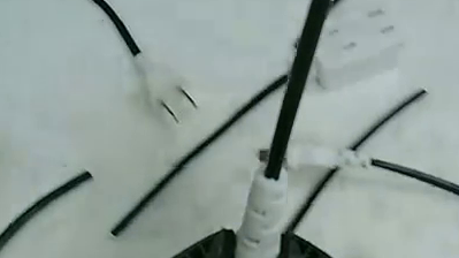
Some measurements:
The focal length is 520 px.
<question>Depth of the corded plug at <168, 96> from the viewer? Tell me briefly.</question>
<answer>Close to 30.3 cm.</answer>
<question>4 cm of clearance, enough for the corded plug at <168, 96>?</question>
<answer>yes</answer>
